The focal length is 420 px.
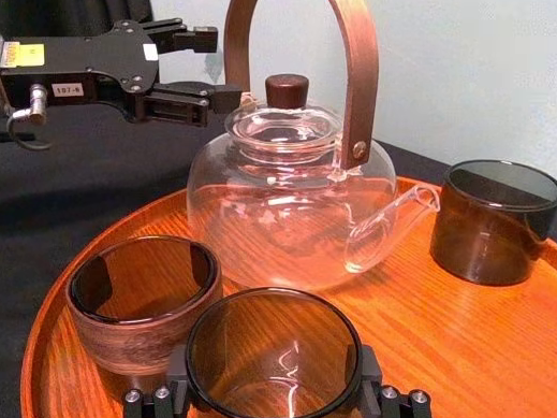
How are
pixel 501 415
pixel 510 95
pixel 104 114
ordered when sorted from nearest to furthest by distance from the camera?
pixel 501 415 < pixel 510 95 < pixel 104 114

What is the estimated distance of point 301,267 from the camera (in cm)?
24.5

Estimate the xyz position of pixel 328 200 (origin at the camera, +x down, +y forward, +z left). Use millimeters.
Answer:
(-5, 238, -28)

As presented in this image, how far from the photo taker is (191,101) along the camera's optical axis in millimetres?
272

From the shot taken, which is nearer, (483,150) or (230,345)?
(230,345)

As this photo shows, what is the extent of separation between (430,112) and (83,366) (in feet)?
1.364

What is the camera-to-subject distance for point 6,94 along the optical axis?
0.263m

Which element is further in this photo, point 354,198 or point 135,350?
point 354,198

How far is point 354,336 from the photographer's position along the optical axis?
0.168m

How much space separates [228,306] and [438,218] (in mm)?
178

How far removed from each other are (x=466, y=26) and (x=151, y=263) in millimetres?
367

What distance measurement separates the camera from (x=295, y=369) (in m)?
0.192

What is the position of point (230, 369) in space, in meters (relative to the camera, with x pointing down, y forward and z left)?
(0.072, 0.186, 0.022)

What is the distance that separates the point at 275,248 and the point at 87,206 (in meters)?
0.233

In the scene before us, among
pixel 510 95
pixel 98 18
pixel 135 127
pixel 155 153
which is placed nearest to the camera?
pixel 510 95

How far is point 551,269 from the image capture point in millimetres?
289

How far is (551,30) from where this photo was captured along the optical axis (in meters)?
0.363

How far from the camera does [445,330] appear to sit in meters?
0.243

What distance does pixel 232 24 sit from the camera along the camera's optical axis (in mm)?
285

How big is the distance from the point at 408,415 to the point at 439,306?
12.6 centimetres

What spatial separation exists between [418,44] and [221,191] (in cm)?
31.7

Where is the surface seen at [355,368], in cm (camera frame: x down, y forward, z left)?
(6.1, 16.0, -2.9)

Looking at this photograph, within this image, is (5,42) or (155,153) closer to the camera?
(5,42)
